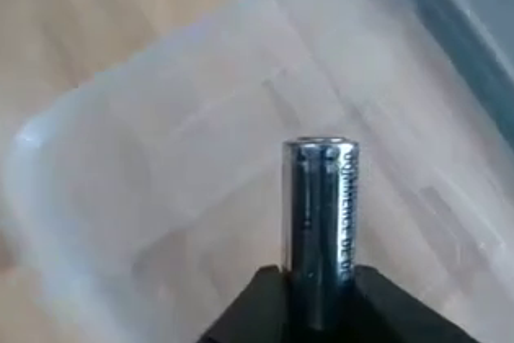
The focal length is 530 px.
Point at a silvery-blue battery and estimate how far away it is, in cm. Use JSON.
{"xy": [320, 159], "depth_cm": 9.4}
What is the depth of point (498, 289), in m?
0.340
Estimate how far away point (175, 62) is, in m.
0.361
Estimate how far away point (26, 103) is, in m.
0.335
